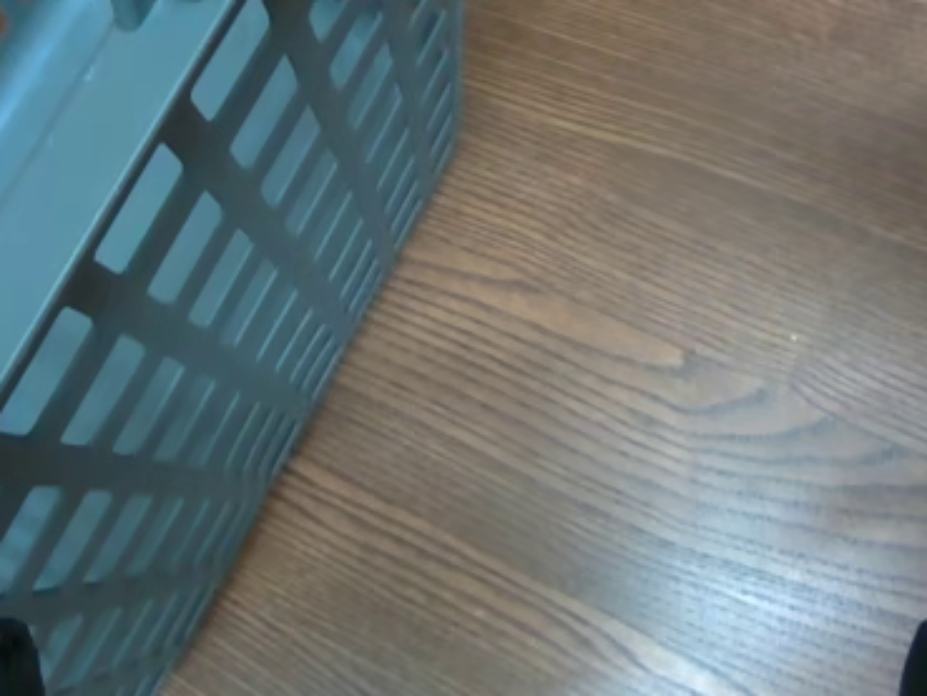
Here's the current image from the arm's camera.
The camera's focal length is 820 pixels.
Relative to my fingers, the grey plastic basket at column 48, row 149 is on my left.
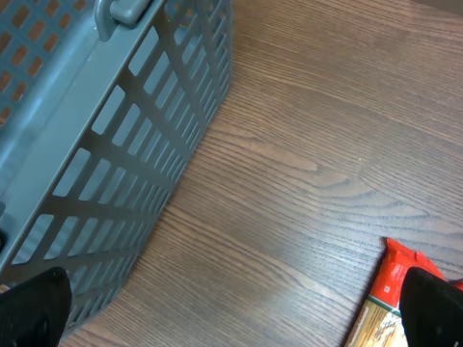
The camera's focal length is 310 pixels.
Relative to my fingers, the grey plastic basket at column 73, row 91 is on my left.
